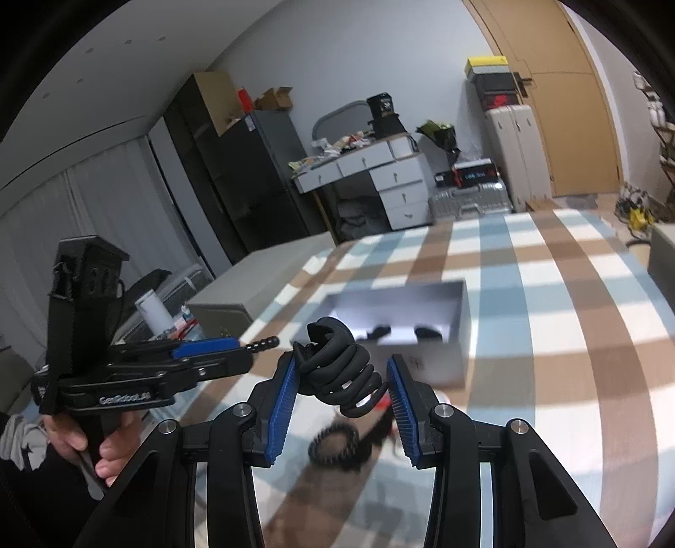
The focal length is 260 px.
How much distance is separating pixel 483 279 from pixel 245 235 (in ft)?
8.27

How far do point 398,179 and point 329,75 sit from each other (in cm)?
119.2

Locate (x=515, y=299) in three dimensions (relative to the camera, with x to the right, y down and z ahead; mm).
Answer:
(216, 8, 278)

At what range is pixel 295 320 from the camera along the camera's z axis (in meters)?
0.46

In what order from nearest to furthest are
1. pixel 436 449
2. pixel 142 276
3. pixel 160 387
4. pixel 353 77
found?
pixel 436 449, pixel 160 387, pixel 353 77, pixel 142 276

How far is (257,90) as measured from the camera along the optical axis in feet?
6.25

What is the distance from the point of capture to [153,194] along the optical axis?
2.65 meters

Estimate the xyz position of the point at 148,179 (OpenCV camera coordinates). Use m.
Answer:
(-2.684, -1.549, 2.547)

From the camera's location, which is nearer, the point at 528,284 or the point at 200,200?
the point at 528,284

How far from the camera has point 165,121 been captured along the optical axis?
2001 mm

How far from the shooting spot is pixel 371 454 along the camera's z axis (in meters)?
0.19

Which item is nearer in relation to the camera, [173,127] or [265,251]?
[265,251]

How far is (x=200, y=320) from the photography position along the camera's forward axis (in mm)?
750

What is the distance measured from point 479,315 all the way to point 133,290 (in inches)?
95.95

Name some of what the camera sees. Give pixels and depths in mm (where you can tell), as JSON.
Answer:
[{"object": "dark coil", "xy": [335, 441], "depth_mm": 217}, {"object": "bundled black spiral cord", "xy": [341, 370]}]

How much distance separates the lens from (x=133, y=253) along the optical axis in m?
2.58

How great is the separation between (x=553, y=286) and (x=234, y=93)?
3031 mm

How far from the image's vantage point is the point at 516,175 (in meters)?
1.16
